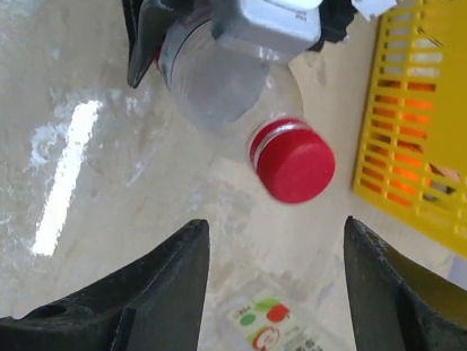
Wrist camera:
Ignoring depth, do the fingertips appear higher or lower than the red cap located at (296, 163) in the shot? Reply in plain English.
In the shot, the fingertips appear lower than the red cap located at (296, 163).
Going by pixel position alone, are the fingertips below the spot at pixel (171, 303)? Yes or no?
No.
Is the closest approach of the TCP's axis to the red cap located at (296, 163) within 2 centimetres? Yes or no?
Yes.
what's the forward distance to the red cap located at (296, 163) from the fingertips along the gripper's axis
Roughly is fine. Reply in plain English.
Roughly 3 centimetres ahead of the tips.
